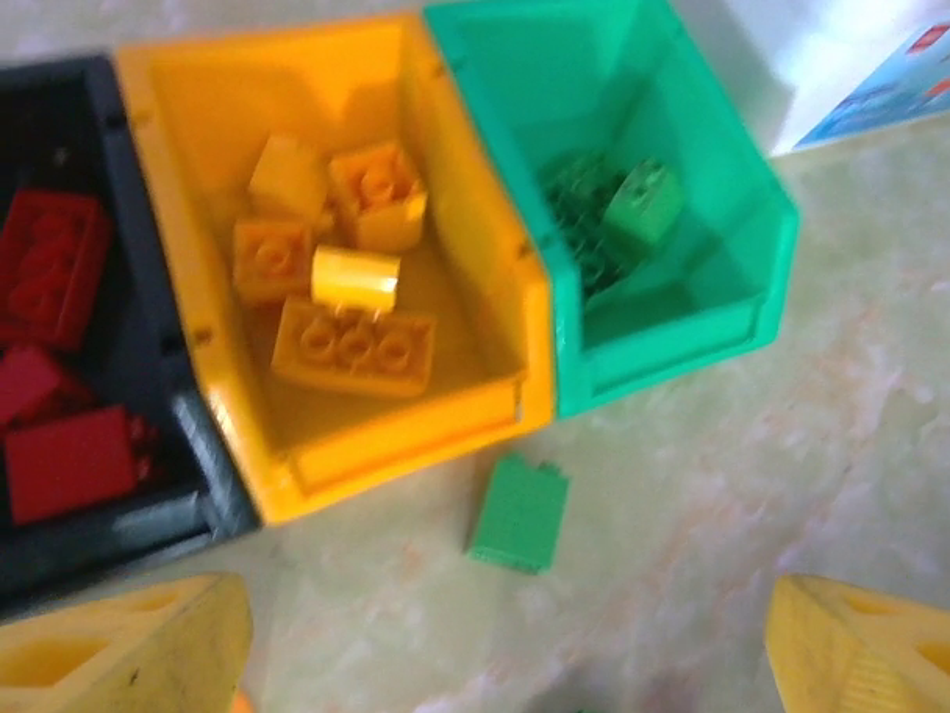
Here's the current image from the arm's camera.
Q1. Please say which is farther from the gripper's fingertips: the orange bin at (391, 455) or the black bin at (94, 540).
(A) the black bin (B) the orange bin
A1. A

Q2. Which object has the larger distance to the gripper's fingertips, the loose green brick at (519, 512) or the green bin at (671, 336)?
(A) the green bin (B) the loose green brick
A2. A

